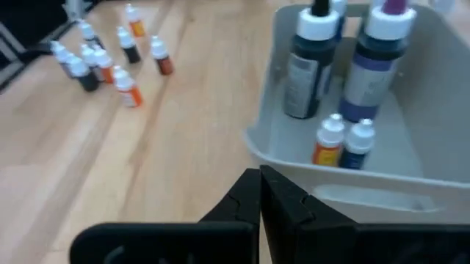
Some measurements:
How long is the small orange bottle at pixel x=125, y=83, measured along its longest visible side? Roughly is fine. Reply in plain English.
Lengthwise, the small orange bottle at pixel x=125, y=83 comes in at around 5cm.
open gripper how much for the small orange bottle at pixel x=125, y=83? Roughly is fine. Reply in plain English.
The width of the small orange bottle at pixel x=125, y=83 is 2cm.
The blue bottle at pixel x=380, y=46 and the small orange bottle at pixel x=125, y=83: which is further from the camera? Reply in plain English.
Of the blue bottle at pixel x=380, y=46 and the small orange bottle at pixel x=125, y=83, the one sitting further away is the small orange bottle.
